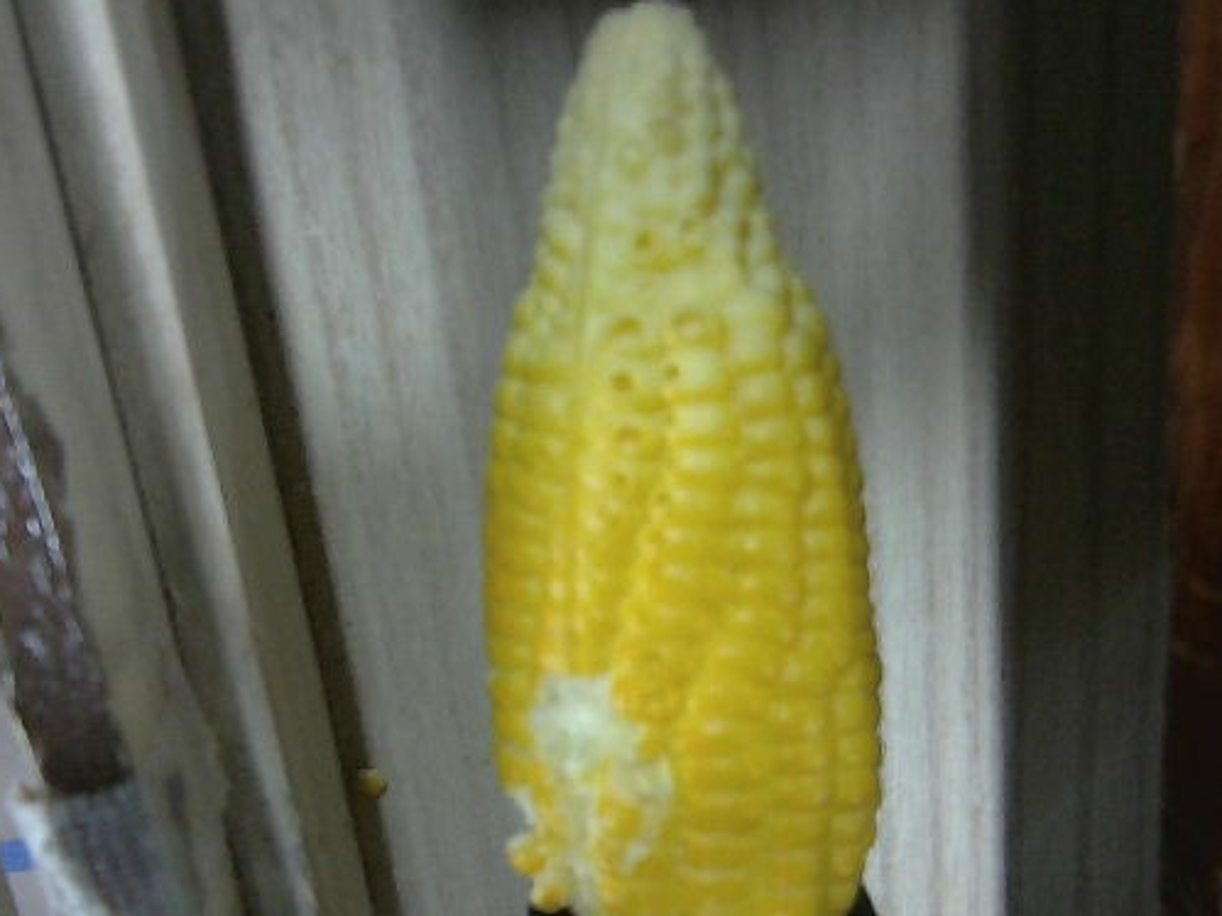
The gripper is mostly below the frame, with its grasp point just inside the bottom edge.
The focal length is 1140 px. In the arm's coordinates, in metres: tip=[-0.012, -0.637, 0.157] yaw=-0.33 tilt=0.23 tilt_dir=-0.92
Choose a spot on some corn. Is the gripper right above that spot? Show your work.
Corn: at (691, 630)
Going straight down, the gripper lands at: (687, 896)
Offset right in the picture: about -0.007 m
Offset up in the picture: about 0.052 m
Picture right, in the arm's axes = (cos(yaw), sin(yaw)) = (cos(-0.33), sin(-0.33)) = (0.946, -0.324)
Picture up, in the arm's axes = (-sin(yaw), cos(yaw)) = (0.324, 0.946)
Move = offset right * picture right + offset up * picture up = -0.007 * (0.946, -0.324) + 0.052 * (0.324, 0.946) = (0.010, 0.051) m
New position = tip + move = (-0.012, -0.637) + (0.010, 0.051) = (-0.002, -0.586) m
Distance to move = sqrt(0.010^2 + 0.051^2) = 0.052 m
Lined up (within 0.02 m)? 0.052 >= 0.02, so no
